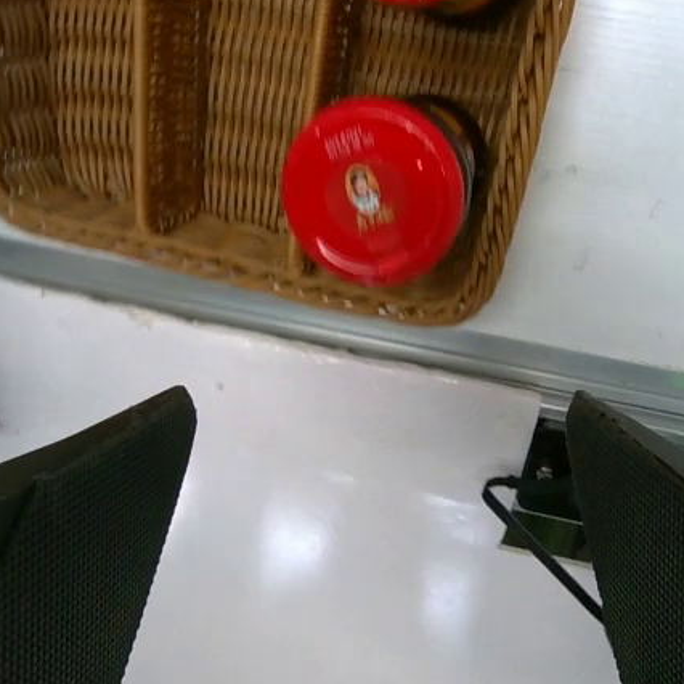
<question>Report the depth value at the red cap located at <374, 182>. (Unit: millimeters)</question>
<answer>around 218mm</answer>
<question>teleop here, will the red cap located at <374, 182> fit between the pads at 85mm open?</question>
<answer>yes</answer>
